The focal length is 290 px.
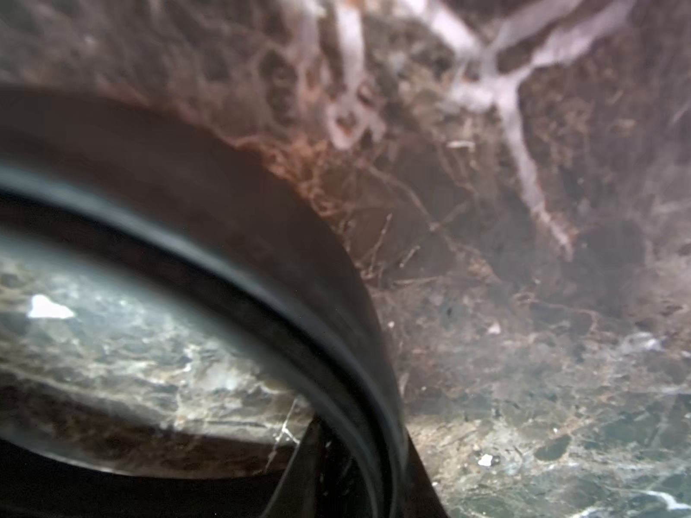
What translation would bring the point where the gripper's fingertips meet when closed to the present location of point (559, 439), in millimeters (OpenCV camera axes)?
(85, 16, 22)

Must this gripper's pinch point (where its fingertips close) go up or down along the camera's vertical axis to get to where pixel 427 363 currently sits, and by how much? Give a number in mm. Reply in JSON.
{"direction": "up", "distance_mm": 23}

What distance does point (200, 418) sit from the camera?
0.086 metres

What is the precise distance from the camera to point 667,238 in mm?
75

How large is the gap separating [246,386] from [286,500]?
1.16 inches

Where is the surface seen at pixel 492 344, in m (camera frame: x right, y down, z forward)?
(0.044, 0.024, 0.086)

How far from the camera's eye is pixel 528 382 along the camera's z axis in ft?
0.316

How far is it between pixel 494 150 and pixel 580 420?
0.114 m

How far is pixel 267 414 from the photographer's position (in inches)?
3.47

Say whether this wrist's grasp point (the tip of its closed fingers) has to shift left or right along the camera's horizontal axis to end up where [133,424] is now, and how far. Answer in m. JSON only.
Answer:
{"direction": "left", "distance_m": 0.064}

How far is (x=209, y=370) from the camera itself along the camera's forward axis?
7.8 cm

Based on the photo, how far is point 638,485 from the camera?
148mm

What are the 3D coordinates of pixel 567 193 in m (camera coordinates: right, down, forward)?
(0.051, -0.014, 0.066)

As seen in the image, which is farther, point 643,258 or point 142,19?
point 643,258

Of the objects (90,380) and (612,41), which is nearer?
(612,41)

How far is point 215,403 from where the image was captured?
8.4 centimetres

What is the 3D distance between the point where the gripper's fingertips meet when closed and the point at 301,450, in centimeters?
2.3

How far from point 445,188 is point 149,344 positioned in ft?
0.254

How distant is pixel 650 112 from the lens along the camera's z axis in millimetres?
60

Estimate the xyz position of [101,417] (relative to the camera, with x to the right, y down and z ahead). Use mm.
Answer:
(-68, 41, 82)

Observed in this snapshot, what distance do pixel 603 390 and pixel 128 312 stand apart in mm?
153

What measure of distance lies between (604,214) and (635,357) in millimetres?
62

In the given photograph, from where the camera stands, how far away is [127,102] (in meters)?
0.049

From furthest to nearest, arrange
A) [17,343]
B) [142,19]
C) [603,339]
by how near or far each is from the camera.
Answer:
[603,339] > [17,343] > [142,19]

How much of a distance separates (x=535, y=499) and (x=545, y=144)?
16.4 cm

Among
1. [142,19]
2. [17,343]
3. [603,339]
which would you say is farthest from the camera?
[603,339]

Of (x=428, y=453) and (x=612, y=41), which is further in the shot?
(x=428, y=453)
